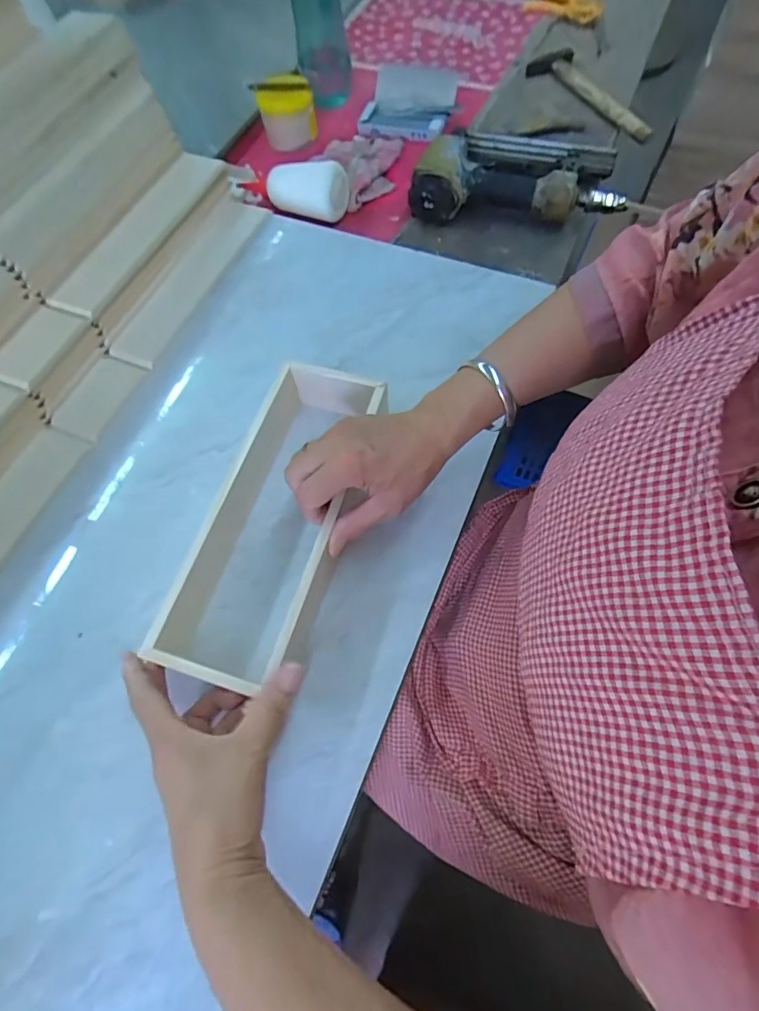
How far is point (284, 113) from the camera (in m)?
0.66
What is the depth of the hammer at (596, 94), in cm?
70.4
